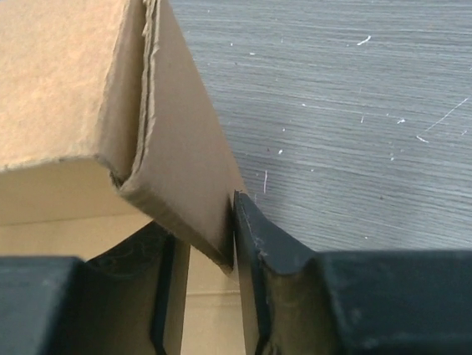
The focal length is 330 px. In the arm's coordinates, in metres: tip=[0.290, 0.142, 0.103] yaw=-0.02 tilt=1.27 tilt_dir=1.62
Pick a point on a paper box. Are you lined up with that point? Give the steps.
Paper box: at (87, 128)
Going straight down, the gripper lands at: (210, 197)
Gap right in the image ≈ 0.000 m
Gap up in the image ≈ -0.013 m (as if seen from straight overhead; perspective puts the point's pixel above the landing spot)
Image right, in the arm's axes = (cos(yaw), sin(yaw)) = (cos(-0.02), sin(-0.02)) = (1.000, -0.020)
Image up, in the arm's axes = (-sin(yaw), cos(yaw)) = (0.020, 1.000)
Move = gap right × image right + gap up × image up = 0.000 × (1.000, -0.020) + (-0.013) × (0.020, 1.000) = (0.000, -0.013) m
Goal = tip + move = (0.290, 0.142) + (0.000, -0.013) = (0.290, 0.129) m
Distance to move = √(0.000² + (-0.013)²) = 0.013 m
Lined up (within 0.02 m)? 0.013 < 0.02, so yes
